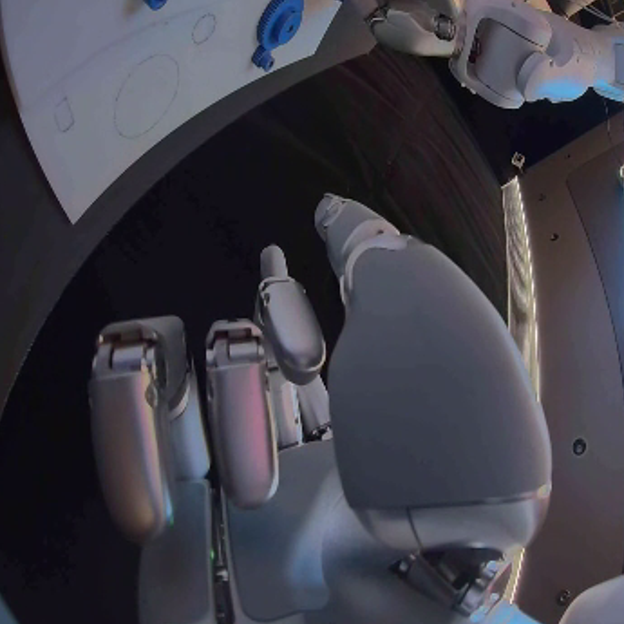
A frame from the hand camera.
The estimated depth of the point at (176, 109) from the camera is 18.6 centimetres.
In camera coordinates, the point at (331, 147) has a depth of 78.9 centimetres.
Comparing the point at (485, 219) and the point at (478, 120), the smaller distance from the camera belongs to the point at (485, 219).
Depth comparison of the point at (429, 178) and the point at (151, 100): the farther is the point at (429, 178).
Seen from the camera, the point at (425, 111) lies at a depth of 142.2 centimetres.
